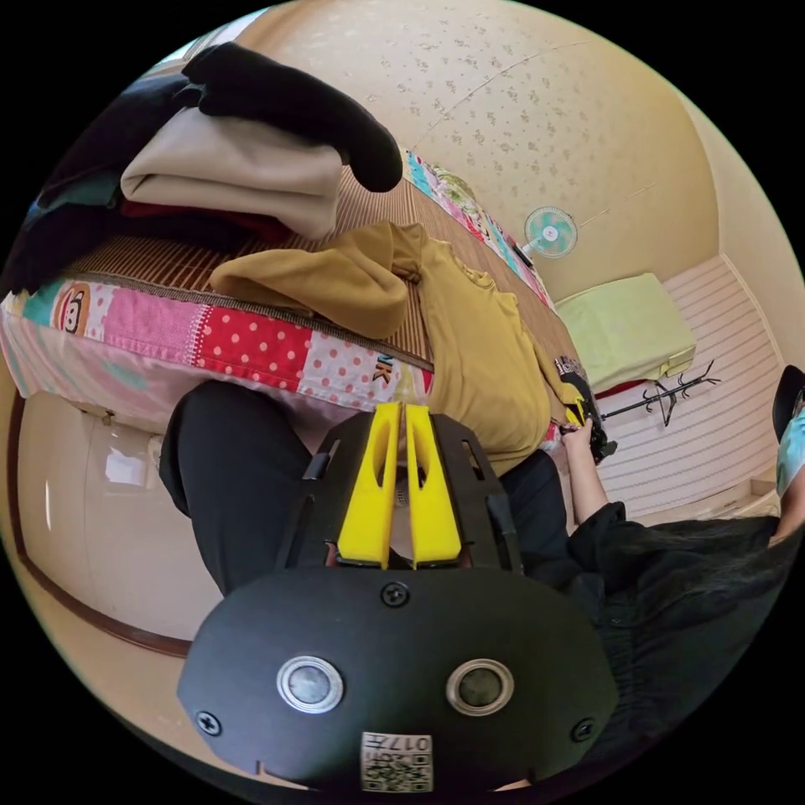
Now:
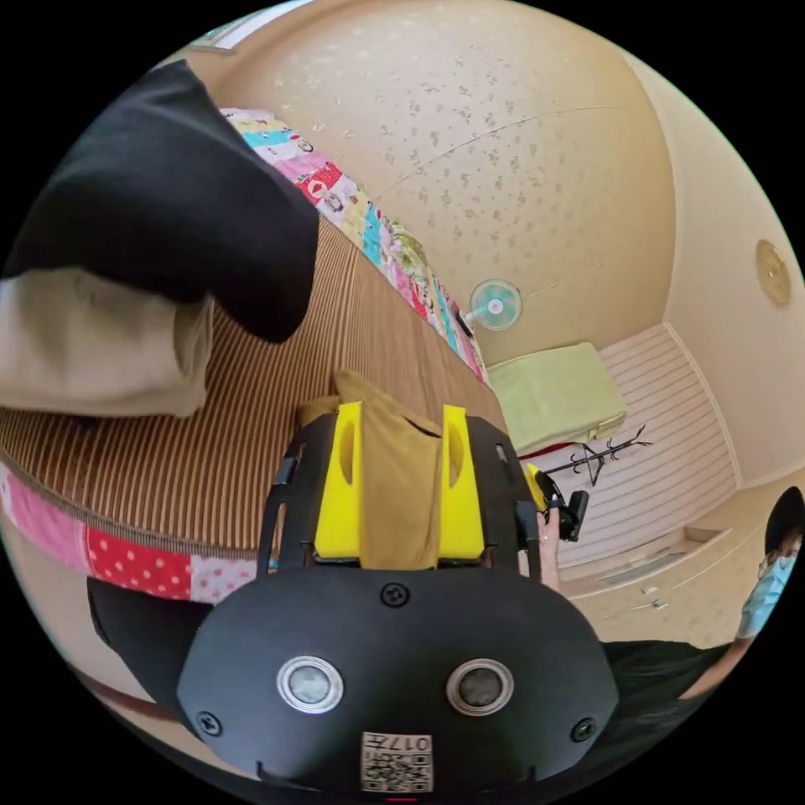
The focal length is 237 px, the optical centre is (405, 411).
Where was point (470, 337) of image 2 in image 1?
[531, 267]
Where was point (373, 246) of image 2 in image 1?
[422, 184]
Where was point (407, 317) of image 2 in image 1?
[466, 237]
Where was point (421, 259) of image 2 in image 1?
[469, 194]
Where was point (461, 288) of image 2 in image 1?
[513, 219]
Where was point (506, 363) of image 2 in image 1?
[572, 298]
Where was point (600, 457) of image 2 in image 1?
[672, 395]
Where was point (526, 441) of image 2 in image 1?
[598, 376]
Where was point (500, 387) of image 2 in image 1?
[568, 320]
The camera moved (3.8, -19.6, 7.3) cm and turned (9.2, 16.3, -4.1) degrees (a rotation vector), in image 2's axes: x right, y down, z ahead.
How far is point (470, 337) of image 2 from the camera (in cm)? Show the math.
Match in image 1: (531, 267)
Lens distortion: too large to triangulate
Depth ≈ 172.6 cm
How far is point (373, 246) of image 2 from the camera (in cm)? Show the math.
Match in image 1: (422, 184)
Lens distortion: too large to triangulate
Depth ≈ 85.2 cm
